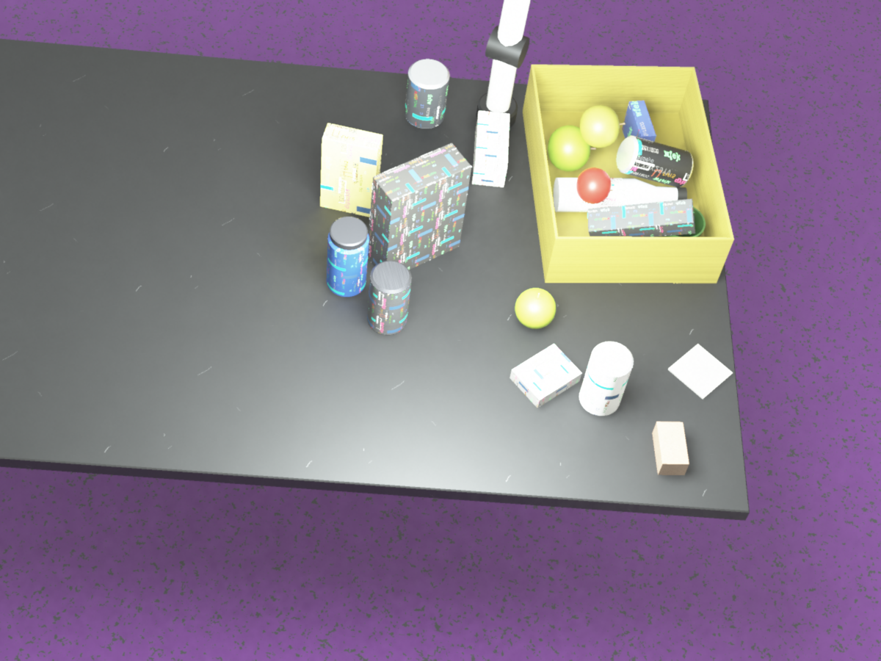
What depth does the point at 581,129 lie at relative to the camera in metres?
2.541

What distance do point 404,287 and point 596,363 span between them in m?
0.325

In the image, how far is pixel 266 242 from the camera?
2471 millimetres

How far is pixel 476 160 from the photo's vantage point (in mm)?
2543

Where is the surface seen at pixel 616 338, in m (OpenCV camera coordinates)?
(0.293, 0.014, 2.417)

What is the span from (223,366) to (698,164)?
926 mm

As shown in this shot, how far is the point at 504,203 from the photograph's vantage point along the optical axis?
2.568 m

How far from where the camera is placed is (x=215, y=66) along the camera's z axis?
8.860ft

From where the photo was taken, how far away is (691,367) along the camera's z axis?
2392mm

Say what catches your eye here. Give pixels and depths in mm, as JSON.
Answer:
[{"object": "bottle", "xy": [616, 197], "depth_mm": 2527}]

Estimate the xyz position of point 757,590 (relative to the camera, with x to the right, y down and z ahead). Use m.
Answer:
(0.635, 0.520, 2.908)

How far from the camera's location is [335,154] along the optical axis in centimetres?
241.1

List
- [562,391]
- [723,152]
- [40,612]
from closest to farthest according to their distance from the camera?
[562,391]
[40,612]
[723,152]

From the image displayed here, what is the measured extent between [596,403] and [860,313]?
1276 millimetres

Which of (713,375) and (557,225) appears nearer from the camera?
(713,375)

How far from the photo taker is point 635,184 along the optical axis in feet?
8.317

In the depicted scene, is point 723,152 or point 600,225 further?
point 723,152

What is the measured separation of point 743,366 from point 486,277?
976 mm
